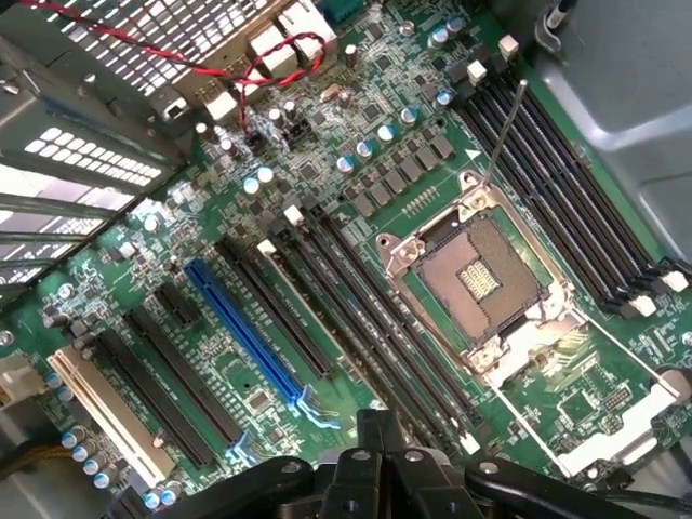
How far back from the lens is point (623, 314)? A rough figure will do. about 21 centimeters
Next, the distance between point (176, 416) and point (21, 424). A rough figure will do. about 8 centimeters
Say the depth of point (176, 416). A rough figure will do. about 23 centimeters
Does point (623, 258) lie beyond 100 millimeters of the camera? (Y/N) Y
